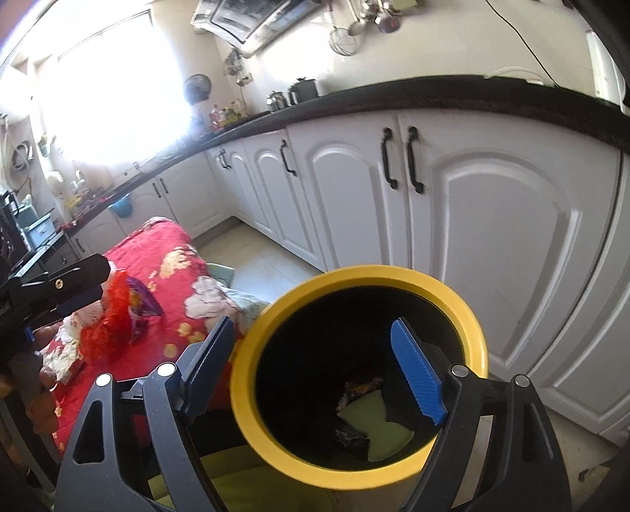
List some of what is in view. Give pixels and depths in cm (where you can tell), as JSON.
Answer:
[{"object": "yellow-rimmed bin", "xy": [465, 311], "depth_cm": 21.7}, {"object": "window", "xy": [102, 99]}]

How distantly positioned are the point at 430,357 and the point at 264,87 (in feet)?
6.448

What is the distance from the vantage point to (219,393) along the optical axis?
24.3cm

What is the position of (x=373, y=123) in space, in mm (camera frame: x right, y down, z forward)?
(117, -263, 408)

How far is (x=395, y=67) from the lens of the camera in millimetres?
729

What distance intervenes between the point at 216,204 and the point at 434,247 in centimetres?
168.2

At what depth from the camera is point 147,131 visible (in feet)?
5.206

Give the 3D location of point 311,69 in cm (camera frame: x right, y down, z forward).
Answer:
(-0.9, -106.8, 106.0)

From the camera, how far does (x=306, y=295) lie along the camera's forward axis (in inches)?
12.74

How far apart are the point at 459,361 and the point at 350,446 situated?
0.799 feet

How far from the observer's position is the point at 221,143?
1.150 m

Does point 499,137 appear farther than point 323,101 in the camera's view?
No

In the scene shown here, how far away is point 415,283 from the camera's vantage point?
278mm

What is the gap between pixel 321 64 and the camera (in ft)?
3.229

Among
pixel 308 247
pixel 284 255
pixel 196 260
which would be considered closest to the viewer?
pixel 196 260

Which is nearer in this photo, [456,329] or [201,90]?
[456,329]

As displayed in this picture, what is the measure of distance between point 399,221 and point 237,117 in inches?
74.05

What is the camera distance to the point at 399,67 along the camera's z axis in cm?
71.0
